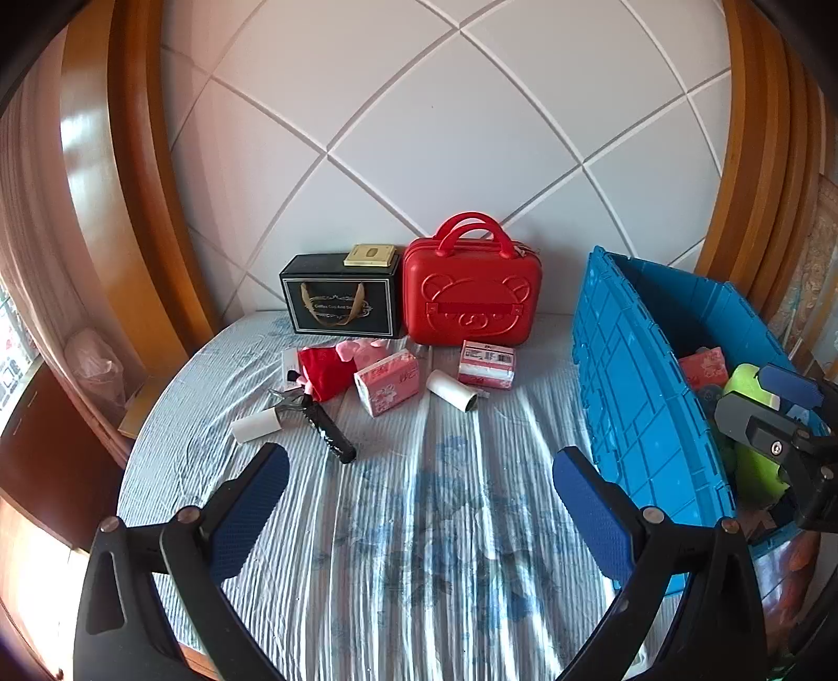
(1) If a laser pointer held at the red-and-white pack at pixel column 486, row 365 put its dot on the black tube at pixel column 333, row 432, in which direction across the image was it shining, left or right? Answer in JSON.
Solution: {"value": "left"}
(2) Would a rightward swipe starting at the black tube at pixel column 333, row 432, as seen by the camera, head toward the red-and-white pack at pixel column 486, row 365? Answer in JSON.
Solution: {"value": "yes"}
